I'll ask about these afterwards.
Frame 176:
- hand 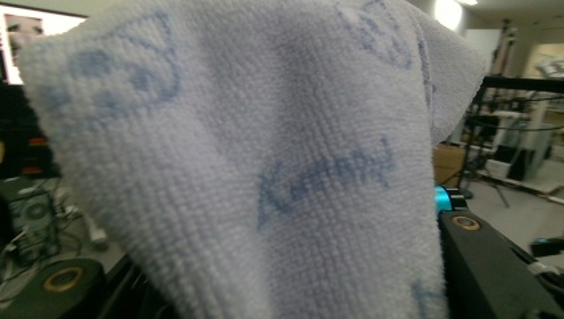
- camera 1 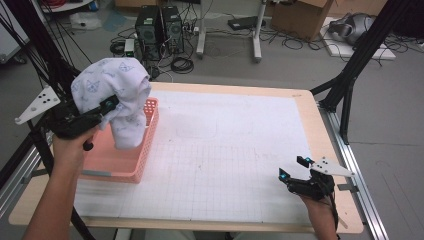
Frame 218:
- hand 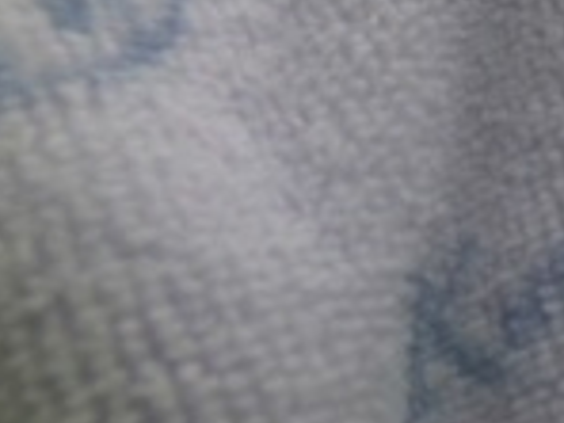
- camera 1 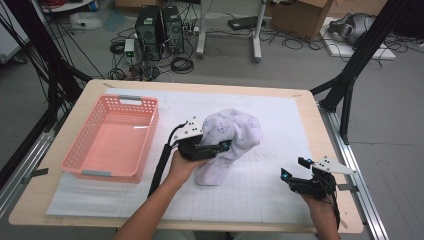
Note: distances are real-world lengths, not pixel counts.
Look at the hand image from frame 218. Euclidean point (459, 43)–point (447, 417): 0.1 feet
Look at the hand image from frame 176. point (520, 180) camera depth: 9.3 feet
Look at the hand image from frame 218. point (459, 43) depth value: 0.2 feet
